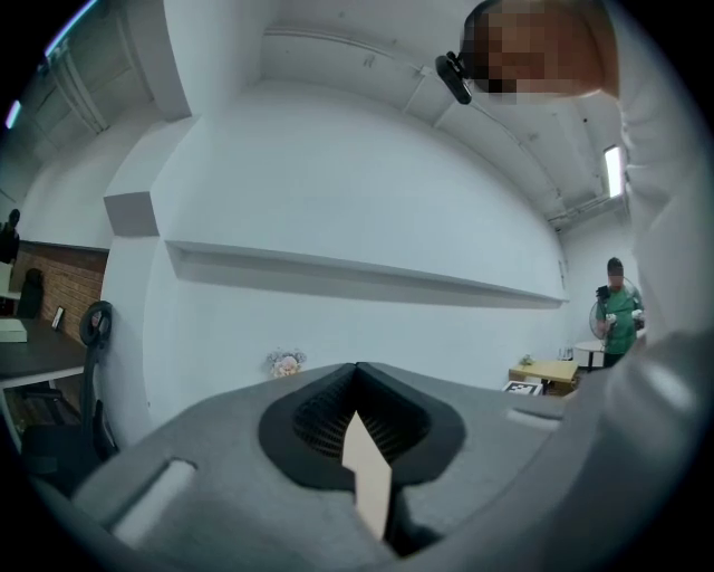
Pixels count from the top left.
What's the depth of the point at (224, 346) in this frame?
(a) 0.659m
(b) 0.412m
(a) 0.659m
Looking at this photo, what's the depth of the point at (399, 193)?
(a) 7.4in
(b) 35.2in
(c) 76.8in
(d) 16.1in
(b) 35.2in
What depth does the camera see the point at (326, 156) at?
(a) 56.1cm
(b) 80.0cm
(b) 80.0cm
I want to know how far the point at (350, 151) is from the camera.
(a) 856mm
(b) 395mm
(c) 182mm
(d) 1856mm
(a) 856mm
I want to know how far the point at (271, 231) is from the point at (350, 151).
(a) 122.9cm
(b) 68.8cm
(b) 68.8cm
